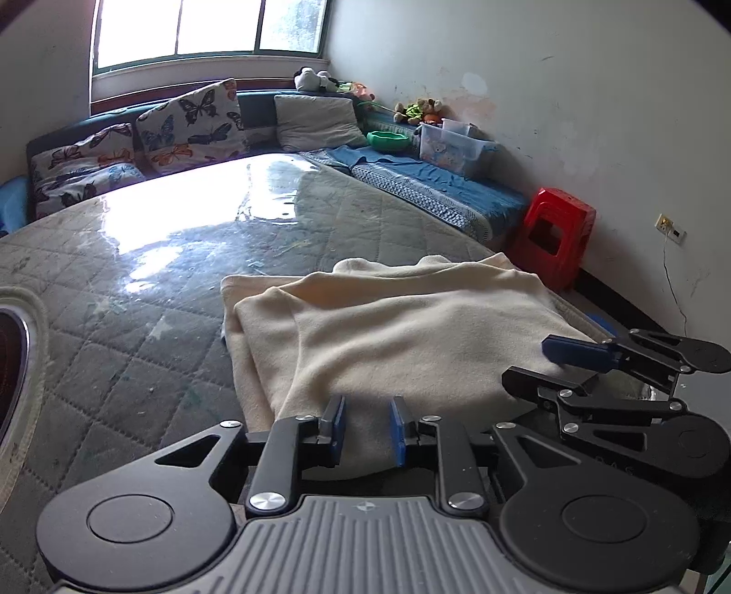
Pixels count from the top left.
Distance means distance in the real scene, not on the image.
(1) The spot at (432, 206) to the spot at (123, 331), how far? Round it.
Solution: About 141 centimeters.
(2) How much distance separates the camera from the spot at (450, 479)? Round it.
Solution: About 7 centimeters.
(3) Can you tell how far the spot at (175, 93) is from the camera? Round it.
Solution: About 161 centimeters.
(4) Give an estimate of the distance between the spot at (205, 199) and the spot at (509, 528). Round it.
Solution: About 46 centimeters.
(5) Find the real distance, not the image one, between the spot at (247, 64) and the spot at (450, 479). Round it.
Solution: About 300 centimeters.
